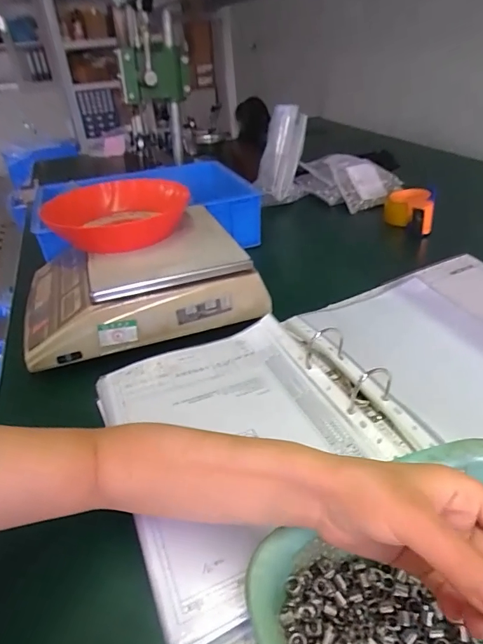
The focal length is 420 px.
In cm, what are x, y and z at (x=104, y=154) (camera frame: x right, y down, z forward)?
(-44.3, -54.3, 137.3)

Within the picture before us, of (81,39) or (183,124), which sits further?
(81,39)

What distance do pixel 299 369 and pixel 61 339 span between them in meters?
0.28

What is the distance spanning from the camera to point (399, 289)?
0.65 meters

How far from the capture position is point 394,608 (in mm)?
287

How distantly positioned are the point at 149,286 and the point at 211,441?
0.846 feet

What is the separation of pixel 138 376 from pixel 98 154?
1.13 m

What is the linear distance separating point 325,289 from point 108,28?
2.19 metres

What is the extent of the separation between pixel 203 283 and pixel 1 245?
1.96m

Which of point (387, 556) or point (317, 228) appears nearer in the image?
point (387, 556)

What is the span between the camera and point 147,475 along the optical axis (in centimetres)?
30.4

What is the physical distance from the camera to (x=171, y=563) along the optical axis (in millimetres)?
323

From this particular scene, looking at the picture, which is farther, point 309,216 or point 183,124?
point 183,124

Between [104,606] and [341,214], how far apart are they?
0.83 m

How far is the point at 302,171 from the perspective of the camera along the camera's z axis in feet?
3.38

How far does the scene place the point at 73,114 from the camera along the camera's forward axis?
8.322ft

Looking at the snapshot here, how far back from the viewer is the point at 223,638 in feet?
0.95

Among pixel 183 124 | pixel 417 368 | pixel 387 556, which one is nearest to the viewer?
pixel 387 556

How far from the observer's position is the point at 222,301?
1.808 ft

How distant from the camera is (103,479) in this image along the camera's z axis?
0.31m

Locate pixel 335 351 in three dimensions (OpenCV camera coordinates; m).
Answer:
(0.114, 0.036, 0.513)

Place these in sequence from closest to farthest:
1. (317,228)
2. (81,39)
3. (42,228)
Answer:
(42,228) → (317,228) → (81,39)

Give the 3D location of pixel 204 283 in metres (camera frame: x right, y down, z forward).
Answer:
(-0.047, -0.048, 0.532)
